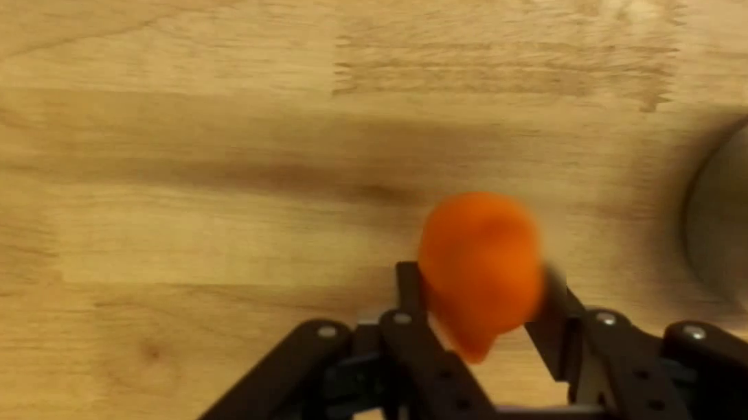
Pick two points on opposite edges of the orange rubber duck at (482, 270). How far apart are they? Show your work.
Physical span: about 4.8 cm
Edges: (465, 194), (498, 335)
Apparent span = sqrt((498 - 465)^2 + (335 - 194)^2) = 145 px
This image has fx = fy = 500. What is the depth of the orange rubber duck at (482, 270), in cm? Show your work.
Depth = focal length * physical span / apparent span = 500 * 4.8 / 145 = 16.6 cm
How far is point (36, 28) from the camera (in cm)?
18.4
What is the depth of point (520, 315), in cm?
15.2
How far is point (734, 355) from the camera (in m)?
0.11
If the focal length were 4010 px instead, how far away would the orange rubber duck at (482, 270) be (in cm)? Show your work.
Depth = focal length * physical span / apparent span = 4010 * 4.8 / 145 = 132.7 cm
